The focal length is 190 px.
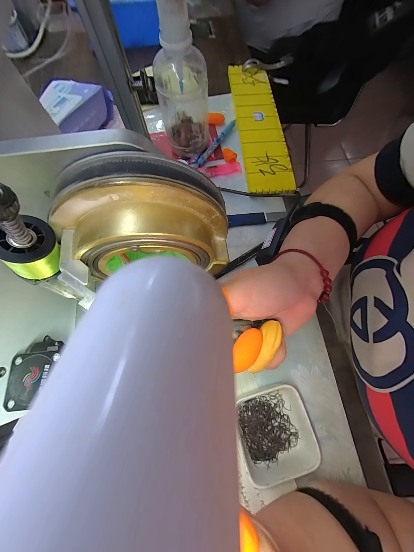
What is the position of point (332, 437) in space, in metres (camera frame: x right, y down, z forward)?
(0.151, 0.193, 0.231)

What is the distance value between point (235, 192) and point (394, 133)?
153.1 cm

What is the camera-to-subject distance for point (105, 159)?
3.89 inches

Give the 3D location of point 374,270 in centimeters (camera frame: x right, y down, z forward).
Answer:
(17.8, -0.6, 20.4)

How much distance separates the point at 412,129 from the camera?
18.1 cm

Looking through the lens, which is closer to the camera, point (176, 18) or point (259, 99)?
point (176, 18)

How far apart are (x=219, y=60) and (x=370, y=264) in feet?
2.04

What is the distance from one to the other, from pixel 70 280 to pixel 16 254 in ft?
0.09

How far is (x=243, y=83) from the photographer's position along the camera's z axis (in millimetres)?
413

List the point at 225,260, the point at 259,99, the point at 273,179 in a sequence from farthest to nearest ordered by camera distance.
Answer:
the point at 259,99
the point at 273,179
the point at 225,260

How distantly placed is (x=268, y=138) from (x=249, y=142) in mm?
36

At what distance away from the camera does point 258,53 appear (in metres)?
0.58

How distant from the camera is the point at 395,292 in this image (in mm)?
171

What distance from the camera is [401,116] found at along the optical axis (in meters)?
1.06

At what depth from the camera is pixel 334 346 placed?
0.27 m

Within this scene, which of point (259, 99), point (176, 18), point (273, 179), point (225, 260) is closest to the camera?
point (225, 260)

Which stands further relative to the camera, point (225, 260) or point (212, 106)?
point (212, 106)

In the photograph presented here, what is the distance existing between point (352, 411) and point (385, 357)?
0.368ft

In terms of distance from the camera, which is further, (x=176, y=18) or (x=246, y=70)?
(x=246, y=70)

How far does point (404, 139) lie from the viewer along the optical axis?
183mm

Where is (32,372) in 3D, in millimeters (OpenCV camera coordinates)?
(-142, 78, 156)

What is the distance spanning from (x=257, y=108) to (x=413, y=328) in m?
0.45

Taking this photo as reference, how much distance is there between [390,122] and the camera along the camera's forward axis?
3.520ft
